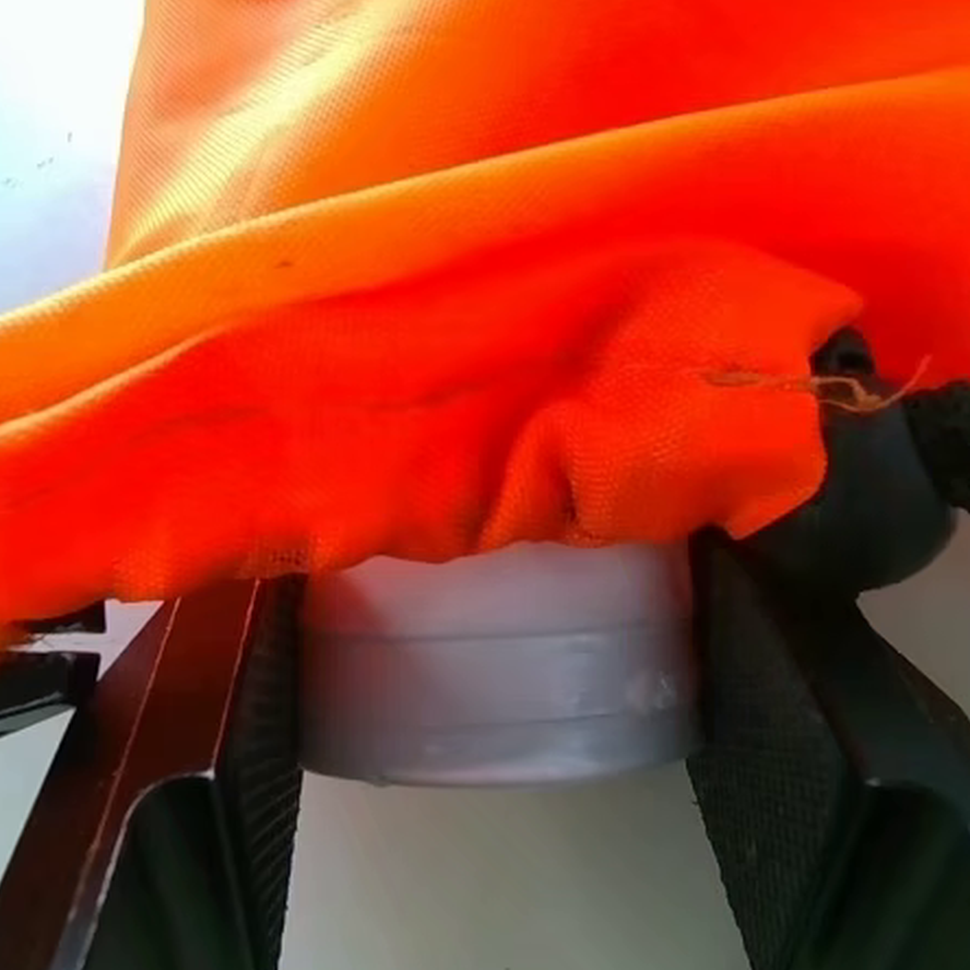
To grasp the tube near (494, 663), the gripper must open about 1.9 centimeters.
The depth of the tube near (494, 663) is 7.1 centimeters.
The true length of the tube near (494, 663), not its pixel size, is 3.5 centimeters.
